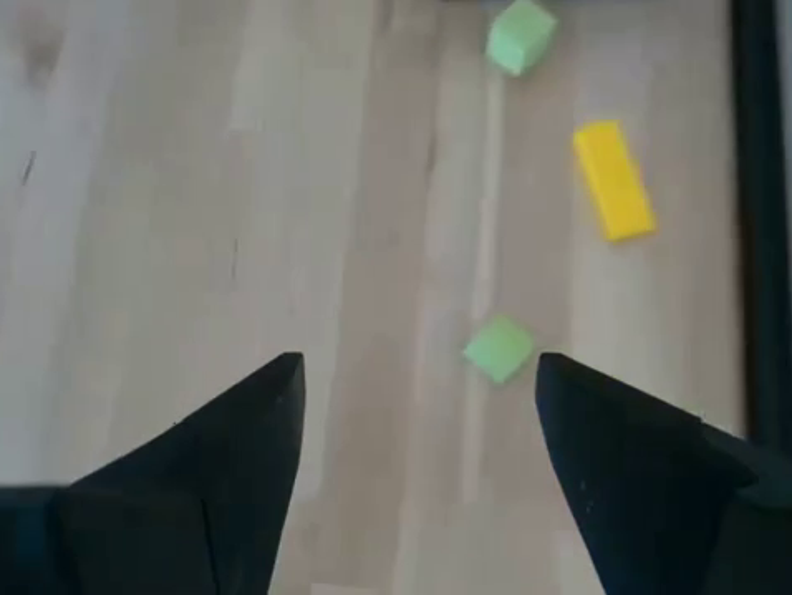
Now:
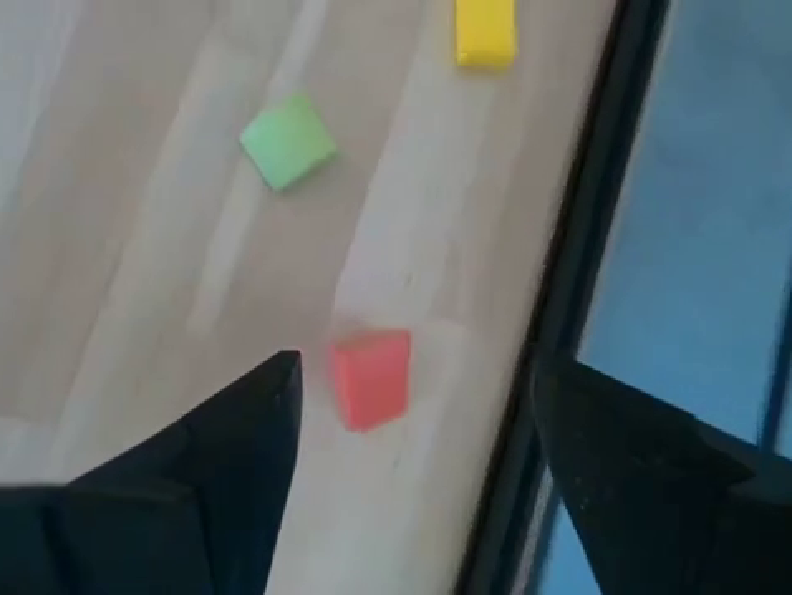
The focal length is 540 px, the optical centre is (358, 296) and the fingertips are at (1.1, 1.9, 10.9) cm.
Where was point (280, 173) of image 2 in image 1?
[499, 371]
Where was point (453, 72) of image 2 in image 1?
[607, 246]
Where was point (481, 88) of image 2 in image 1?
[635, 253]
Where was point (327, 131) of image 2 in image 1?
[527, 335]
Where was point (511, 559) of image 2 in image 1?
out of view
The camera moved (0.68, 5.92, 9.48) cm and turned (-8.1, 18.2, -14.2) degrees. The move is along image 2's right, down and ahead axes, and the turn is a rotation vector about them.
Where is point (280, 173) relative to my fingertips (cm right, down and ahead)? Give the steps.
In image 1: (499, 371)
Lens distortion: small
With the camera's turn undone = (499, 371) rotated by (8.1, -18.2, 14.2) degrees = (313, 303)
Parallax in y = 303 − 173 = 130 px
Pixels from centre = 303 − 296 = 7 px
Depth = (focal length × move down − pixels from centre × move ahead) / parallax = (540 × 5.92 − 7 × 9.48) / 130 = (3196.8 − 66.36) / 130 = 3130.44 / 130 = 24.1 cm
Right of the camera = (x − centre x) × depth / focal length = (280 − 358) × 24.1 / 540 = -3.5 cm
Down from the camera = (y − centre y) × depth / focal length = (173 − 296) × 24.1 / 540 = -5.5 cm
Offset = (right, down, depth) − fingertips = (-3.5, -5.5, 24.1) − (1.1, 1.9, 10.9) = (-4.6, -7.4, 13.2) cm
Between the fingers? no
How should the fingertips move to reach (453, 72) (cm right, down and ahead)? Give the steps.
In image 1: (607, 246)
Lens distortion: small
With the camera's turn undone = (607, 246) rotated by (8.1, -18.2, 14.2) degrees = (437, 214)
Parallax in y = 214 − 72 = 142 px
Pixels from centre = 214 − 296 = -82 px
Depth = (focal length × move down − pixels from centre × move ahead) / parallax = (540 × 5.92 − (-82) × 9.48) / 142 = (3196.8 − (-777.36)) / 142 = 3974.16 / 142 = 28.0 cm
Right of the camera = (x − centre x) × depth / focal length = (453 − 358) × 28.0 / 540 = 4.9 cm
Down from the camera = (y − centre y) × depth / focal length = (72 − 296) × 28.0 / 540 = -11.6 cm
Offset = (right, down, depth) − fingertips = (4.9, -11.6, 28.0) − (1.1, 1.9, 10.9) = (3.8, -13.5, 17.1) cm
Between the fingers? no
